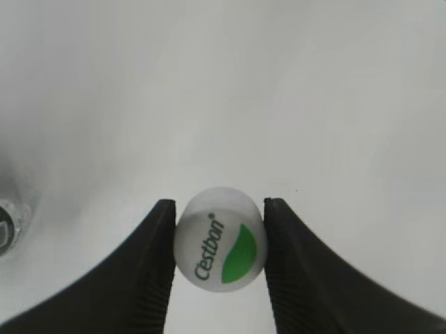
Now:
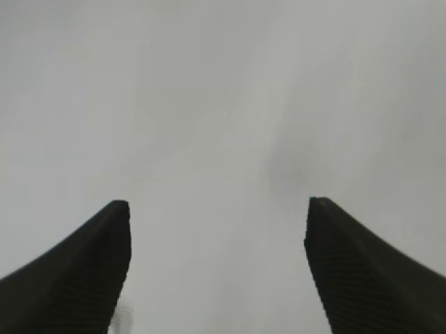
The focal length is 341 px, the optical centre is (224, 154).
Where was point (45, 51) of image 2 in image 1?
[218, 88]
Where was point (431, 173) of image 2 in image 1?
out of view
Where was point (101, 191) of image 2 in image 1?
[242, 175]
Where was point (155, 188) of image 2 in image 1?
[275, 176]
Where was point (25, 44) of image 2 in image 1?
[207, 83]
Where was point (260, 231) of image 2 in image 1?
[340, 211]
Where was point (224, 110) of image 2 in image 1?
[323, 129]
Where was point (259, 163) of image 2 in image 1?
[343, 165]
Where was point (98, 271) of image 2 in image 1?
on the gripper
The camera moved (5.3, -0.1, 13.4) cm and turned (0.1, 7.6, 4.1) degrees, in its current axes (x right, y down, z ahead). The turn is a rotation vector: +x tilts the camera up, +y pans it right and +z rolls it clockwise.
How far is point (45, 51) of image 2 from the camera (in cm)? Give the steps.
Match in image 1: (218, 88)
Lens distortion: small
Corrected for the turn = (218, 88) rotated by (-0.1, -7.6, -4.1) degrees = (168, 90)
Shift in x = 168 − 45 = 123 px
Pixels from centre = 168 − 224 = -56 px
Depth = (focal length × move right − pixels from centre × move ahead) ÷ shift = (341 × 5.3 − (-56) × 13.4) ÷ 123 = (1807.3 − (-750.4)) ÷ 123 = 2557.7 ÷ 123 = 20.8 cm
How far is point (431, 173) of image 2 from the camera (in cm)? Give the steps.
Match in image 1: out of view, so can't triangulate
Estimated depth ≈ 27.4 cm
